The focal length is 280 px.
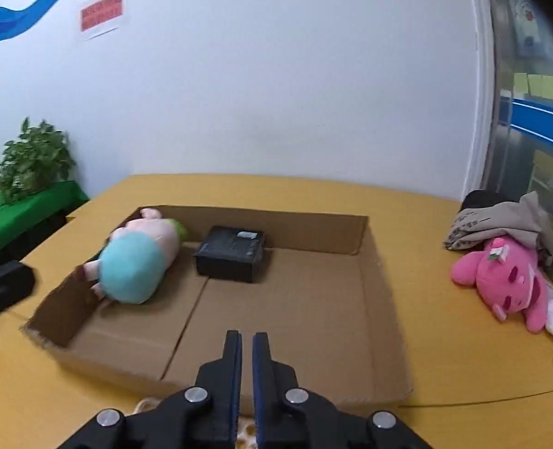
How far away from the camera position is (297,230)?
500 mm

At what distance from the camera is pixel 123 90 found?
88.4 cm

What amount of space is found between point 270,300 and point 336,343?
0.120m

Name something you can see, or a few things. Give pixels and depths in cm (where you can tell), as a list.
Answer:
- folded grey cloth (497, 221)
- shallow cardboard box (387, 295): 31.6 cm
- pink plush (513, 278)
- black carton (233, 253): 43.1 cm

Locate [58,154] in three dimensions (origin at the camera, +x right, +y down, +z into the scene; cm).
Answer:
(-92.2, -34.4, 93.8)

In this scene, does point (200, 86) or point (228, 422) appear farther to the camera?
point (200, 86)

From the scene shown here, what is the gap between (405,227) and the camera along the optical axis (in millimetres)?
661

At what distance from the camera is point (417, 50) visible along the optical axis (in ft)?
2.356

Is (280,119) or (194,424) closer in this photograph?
(194,424)

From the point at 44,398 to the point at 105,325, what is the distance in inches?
5.77

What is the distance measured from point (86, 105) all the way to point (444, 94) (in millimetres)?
1344

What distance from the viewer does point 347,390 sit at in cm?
27.6

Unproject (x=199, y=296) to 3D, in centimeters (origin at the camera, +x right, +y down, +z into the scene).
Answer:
(-11.5, 10.7, 40.3)

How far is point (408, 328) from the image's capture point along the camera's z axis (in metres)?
0.366

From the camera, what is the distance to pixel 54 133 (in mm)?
924

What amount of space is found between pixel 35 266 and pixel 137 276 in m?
0.368

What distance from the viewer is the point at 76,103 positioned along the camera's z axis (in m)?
0.909
